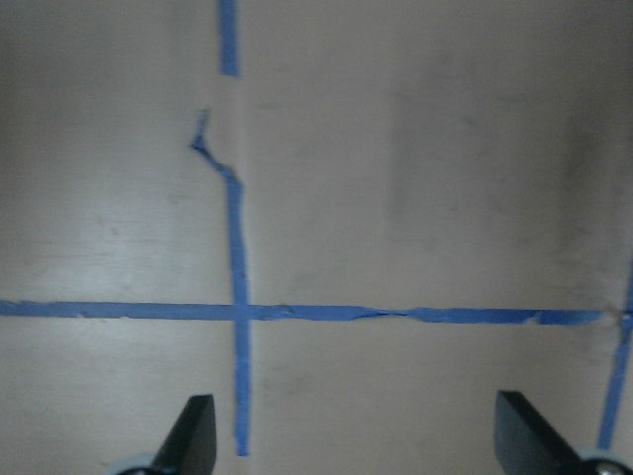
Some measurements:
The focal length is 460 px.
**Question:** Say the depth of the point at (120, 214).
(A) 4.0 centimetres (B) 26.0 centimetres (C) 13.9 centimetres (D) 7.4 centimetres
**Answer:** (B)

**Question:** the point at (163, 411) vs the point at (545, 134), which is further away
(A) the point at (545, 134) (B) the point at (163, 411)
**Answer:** (B)

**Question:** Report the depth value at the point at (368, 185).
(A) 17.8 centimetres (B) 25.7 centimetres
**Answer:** (B)

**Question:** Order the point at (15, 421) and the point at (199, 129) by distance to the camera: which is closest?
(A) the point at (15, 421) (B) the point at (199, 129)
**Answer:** (B)

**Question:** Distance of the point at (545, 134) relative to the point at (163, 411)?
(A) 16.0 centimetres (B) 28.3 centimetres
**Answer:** (B)

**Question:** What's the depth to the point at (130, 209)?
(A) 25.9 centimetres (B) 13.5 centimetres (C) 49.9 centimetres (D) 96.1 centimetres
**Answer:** (A)

